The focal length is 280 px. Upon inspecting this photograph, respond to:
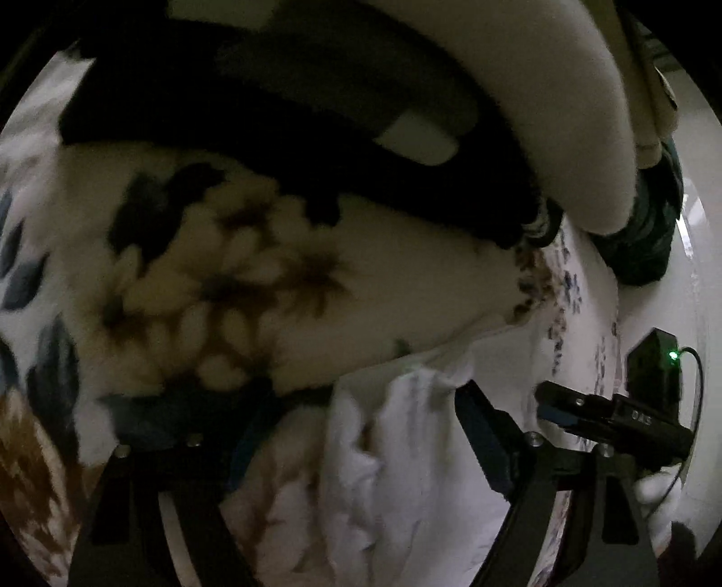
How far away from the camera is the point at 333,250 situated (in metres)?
0.12

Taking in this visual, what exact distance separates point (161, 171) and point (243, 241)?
0.166 feet

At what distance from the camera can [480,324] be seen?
6.87 inches

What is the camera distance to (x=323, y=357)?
115mm

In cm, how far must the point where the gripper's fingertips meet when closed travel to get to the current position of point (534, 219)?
13.8

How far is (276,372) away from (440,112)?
0.408 ft

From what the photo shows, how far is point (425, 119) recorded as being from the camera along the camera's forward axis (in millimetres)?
92

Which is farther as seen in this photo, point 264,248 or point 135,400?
point 264,248

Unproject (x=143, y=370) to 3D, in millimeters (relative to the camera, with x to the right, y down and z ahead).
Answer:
(-77, 23, 71)

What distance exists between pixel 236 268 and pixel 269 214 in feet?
0.09

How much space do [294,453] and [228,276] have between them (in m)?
0.08

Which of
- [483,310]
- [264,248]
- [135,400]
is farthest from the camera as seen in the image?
[483,310]

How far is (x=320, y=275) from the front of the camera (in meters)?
0.12

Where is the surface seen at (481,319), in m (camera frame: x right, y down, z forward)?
(0.080, 0.011, 0.176)

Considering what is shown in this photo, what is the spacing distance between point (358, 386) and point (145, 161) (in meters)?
0.14

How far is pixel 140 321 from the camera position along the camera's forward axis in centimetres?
7.4

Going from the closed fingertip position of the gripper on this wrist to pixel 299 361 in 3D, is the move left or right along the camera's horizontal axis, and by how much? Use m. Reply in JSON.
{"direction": "left", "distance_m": 0.026}

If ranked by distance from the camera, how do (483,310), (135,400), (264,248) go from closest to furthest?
1. (135,400)
2. (264,248)
3. (483,310)

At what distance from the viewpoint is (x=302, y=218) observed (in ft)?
0.38

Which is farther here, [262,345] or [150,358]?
[262,345]

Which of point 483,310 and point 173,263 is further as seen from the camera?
point 483,310

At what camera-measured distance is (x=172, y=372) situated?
0.08 m

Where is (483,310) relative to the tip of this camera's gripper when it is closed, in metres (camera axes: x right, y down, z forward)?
(0.083, -0.030, 0.048)

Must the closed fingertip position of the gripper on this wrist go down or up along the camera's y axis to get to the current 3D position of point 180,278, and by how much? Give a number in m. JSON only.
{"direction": "up", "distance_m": 0.044}

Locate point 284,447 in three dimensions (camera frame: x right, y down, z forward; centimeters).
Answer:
(-3.3, 5.9, 9.9)

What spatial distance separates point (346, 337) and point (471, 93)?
0.12 m

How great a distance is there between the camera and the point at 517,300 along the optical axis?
0.21 m
